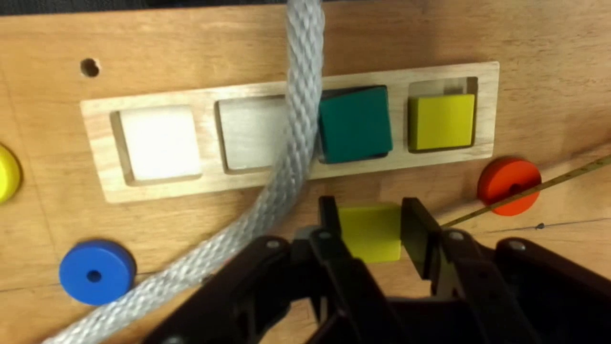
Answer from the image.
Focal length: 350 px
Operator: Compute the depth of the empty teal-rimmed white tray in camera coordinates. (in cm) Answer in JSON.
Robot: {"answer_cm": null}
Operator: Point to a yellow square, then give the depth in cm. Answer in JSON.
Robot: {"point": [371, 232], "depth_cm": 16.6}
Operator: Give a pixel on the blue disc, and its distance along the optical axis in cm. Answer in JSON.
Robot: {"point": [97, 272], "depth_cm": 19.9}
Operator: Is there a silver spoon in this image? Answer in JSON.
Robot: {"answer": false}
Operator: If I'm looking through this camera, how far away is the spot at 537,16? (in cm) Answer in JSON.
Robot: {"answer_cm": 19.7}
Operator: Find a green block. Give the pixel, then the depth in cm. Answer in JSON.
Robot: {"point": [355, 125], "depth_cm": 17.4}
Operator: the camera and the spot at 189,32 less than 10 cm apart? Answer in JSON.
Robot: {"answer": false}
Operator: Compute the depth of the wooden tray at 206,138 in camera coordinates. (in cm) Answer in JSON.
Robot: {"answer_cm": 18.1}
